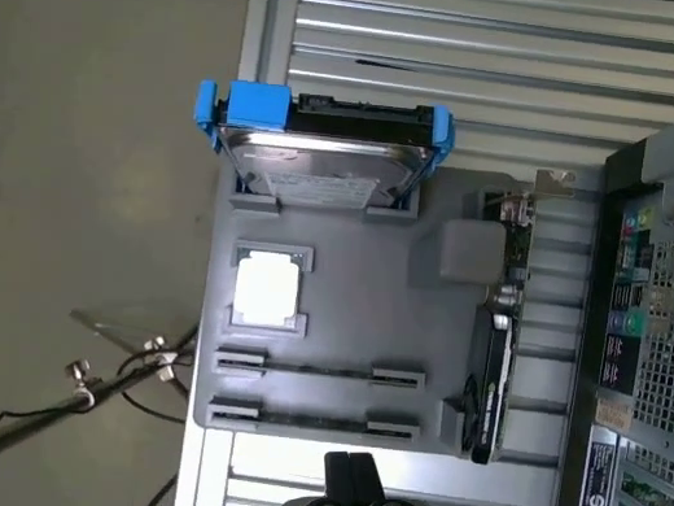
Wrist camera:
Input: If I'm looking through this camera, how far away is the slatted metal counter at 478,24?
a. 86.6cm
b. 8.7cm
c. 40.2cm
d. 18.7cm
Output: c
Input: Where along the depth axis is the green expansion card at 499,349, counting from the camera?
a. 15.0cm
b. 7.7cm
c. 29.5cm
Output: c
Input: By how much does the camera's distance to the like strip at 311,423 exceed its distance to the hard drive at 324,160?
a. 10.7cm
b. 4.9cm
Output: a
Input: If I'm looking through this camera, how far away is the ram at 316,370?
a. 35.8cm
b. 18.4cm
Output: a
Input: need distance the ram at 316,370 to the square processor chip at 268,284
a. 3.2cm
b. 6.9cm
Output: b
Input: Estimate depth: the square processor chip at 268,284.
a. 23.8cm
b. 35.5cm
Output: b
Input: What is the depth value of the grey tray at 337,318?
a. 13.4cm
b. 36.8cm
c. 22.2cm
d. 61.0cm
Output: b
